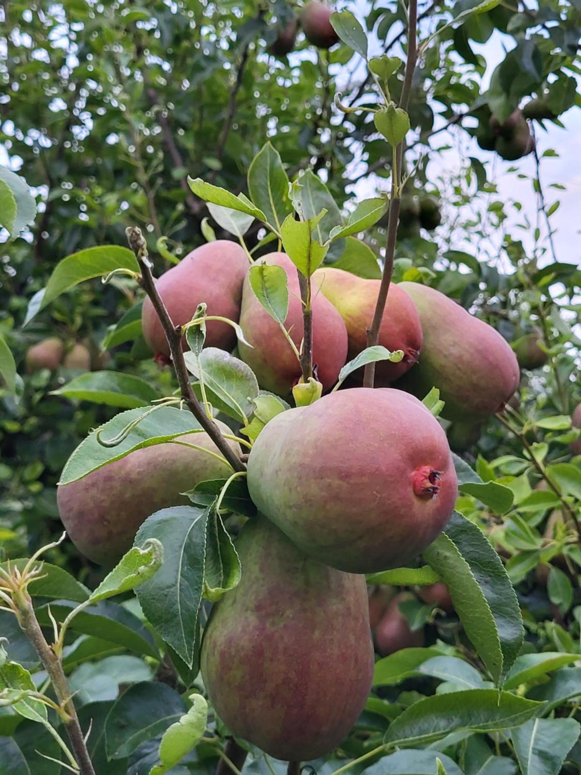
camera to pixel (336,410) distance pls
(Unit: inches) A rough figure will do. 17
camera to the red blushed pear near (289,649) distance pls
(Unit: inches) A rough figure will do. 18
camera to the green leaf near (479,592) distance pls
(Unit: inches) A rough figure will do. 19
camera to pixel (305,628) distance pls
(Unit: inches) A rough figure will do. 18
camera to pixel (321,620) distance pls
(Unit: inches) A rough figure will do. 18
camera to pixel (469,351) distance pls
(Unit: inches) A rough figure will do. 23
